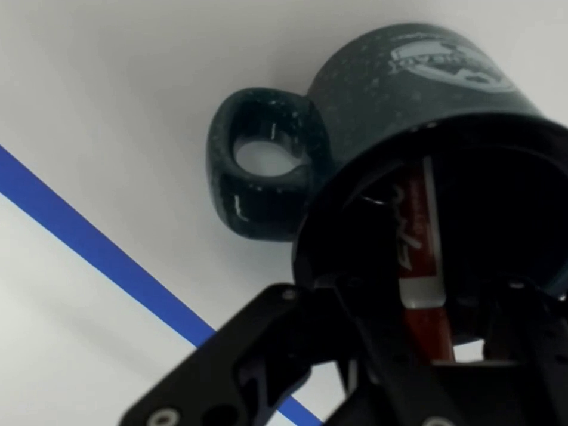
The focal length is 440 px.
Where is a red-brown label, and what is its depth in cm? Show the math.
Location: (416, 257)
Edges: (396, 222), (429, 219)
Span in pixels = sqrt((429 - 396)**2 + (222 - 219)**2) = 33 px
Real span ~ 1.2 cm
Depth = focal length * real span / span in pixels = 440 * 1.2 / 33 = 16.0 cm
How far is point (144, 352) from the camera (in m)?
0.325
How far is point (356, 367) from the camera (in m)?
0.099
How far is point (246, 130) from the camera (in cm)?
17.9
